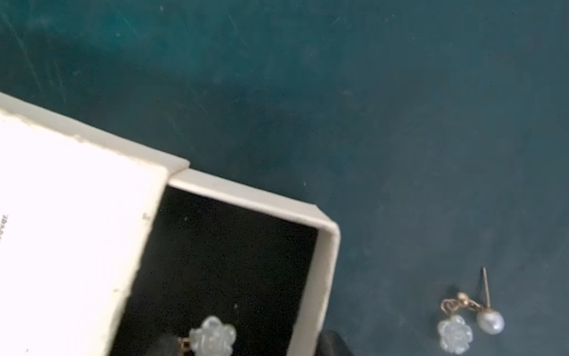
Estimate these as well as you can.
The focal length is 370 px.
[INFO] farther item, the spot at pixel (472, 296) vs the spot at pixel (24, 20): The spot at pixel (472, 296)
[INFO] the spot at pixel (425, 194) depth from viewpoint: 14 cm
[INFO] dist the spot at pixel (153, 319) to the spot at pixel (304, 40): 10 cm
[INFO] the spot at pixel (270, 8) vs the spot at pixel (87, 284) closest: The spot at pixel (87, 284)
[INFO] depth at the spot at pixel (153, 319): 11 cm
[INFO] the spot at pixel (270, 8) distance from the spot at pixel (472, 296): 12 cm
